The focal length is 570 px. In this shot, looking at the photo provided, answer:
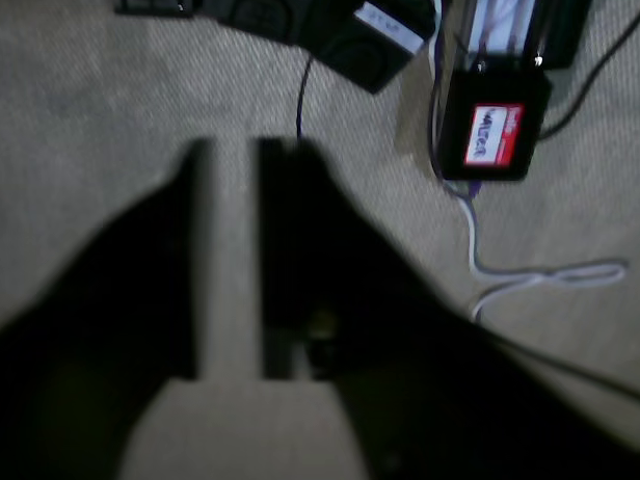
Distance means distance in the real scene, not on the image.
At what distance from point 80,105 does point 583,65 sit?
639 mm

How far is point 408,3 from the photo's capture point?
621 millimetres

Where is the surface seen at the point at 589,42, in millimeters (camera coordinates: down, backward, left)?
(-240, -713, -321)

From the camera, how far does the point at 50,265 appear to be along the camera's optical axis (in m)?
0.88

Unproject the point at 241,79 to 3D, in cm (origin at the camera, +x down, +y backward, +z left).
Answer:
(-20.0, -68.5, 9.9)

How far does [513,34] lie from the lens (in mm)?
596

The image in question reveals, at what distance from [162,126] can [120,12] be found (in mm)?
164

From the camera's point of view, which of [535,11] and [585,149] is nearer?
[535,11]

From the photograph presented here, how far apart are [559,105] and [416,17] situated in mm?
251

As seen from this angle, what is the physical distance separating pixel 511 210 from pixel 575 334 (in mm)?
306

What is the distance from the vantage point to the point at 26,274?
890 mm

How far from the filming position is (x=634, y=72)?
73.7 cm

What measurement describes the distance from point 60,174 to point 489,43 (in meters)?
0.58

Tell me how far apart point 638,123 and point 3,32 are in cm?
81.7

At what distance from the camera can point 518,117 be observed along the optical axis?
631 mm

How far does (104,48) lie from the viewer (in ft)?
2.15

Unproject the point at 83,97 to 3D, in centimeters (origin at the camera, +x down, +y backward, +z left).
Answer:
(-18.6, -69.4, 30.8)

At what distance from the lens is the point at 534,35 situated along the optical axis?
0.59 m

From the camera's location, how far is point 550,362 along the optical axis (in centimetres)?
108.4
